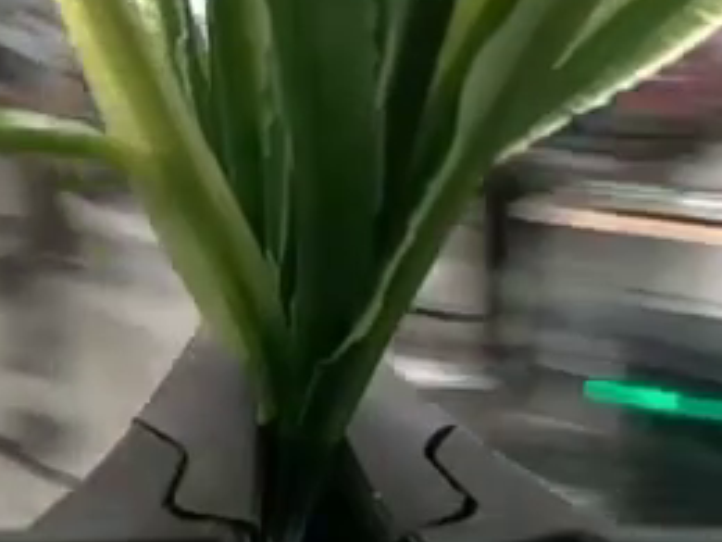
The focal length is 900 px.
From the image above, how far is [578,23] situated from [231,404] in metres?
0.046

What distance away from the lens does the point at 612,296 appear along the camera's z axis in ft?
9.793

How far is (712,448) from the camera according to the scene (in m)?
2.695

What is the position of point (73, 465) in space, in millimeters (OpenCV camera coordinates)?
(-916, 624, 2800)

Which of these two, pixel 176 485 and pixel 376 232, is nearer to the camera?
pixel 176 485

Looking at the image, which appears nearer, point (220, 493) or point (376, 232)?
point (220, 493)

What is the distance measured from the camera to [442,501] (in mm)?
66

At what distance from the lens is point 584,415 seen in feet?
9.573

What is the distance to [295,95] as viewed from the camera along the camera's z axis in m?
0.078

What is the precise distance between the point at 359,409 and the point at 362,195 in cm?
1.9

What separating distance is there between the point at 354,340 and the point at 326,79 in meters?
0.025

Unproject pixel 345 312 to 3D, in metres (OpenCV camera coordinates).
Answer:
(-0.002, 0.004, 0.087)

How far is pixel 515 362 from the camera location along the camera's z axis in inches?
123.55

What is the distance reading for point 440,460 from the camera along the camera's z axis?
71 millimetres

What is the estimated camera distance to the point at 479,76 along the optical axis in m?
0.083

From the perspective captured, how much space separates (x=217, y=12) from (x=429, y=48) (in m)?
0.019

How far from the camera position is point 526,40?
0.271ft

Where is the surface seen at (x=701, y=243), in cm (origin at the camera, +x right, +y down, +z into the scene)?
(97.1, -9.0, 286.9)

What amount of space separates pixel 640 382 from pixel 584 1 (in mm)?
2885

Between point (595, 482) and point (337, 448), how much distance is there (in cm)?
288.4
